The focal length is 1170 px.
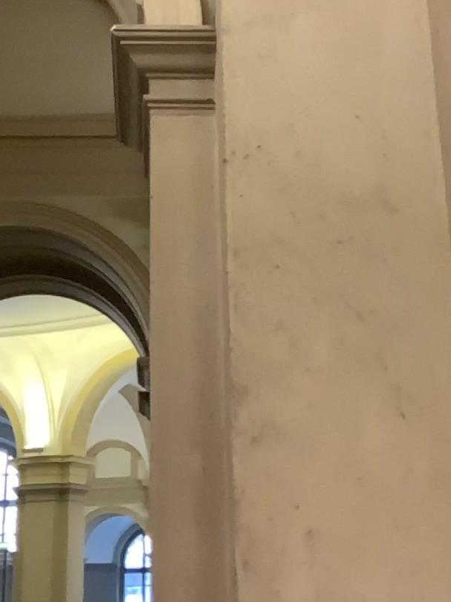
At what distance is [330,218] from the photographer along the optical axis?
110 inches

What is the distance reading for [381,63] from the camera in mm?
2882

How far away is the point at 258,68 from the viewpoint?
113 inches

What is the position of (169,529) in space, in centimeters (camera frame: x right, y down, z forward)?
(-13, 51, 273)

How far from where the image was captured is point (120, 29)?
3.11 metres

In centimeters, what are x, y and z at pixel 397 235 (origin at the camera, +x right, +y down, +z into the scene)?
(41, -16, 278)

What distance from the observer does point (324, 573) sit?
2.57 metres

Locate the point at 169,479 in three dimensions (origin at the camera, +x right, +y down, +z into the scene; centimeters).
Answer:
(-13, 40, 276)

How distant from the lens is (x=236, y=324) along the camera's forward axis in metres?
2.71

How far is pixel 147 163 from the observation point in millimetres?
3035

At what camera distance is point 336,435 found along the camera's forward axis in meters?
2.65

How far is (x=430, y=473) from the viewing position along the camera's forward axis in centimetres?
268
